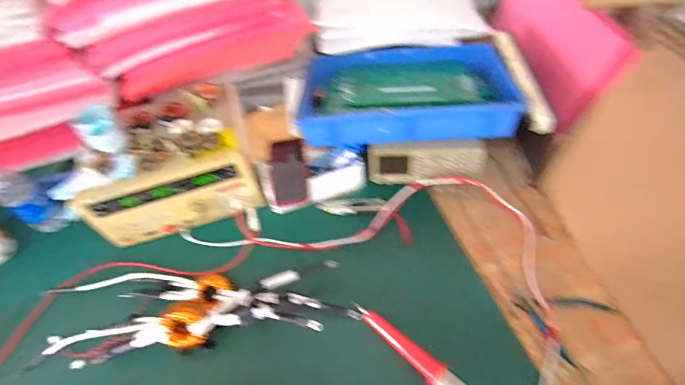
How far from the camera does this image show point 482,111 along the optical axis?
66.1 centimetres

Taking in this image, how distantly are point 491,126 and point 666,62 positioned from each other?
25.8 centimetres

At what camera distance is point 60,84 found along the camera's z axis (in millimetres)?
808

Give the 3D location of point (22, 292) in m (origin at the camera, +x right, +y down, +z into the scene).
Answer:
(-0.717, 0.223, 0.804)

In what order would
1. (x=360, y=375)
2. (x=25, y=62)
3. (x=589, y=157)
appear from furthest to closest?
(x=25, y=62)
(x=589, y=157)
(x=360, y=375)

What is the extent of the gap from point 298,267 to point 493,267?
372mm

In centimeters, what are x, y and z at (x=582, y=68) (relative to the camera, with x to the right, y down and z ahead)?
(45.6, -23.7, 68.2)

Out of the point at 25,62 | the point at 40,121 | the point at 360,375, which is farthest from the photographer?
the point at 40,121

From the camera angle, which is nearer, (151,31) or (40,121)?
(151,31)

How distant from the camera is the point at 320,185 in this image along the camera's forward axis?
2.532 ft

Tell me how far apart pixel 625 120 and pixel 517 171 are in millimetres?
208

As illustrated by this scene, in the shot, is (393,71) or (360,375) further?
(393,71)

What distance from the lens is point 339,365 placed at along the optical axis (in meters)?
0.607

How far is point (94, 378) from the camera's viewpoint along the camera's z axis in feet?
2.005

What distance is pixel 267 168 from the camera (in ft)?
2.576

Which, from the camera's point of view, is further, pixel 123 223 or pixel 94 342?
pixel 123 223

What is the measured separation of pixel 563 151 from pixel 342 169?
17.80 inches

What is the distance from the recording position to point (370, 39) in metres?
0.860

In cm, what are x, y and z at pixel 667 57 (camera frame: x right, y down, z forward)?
(48.8, -20.2, 53.8)

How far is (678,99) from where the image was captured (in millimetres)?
547

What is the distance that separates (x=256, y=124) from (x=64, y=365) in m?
0.589

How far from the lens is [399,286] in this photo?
0.670 meters

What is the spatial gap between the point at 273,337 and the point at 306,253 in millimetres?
171
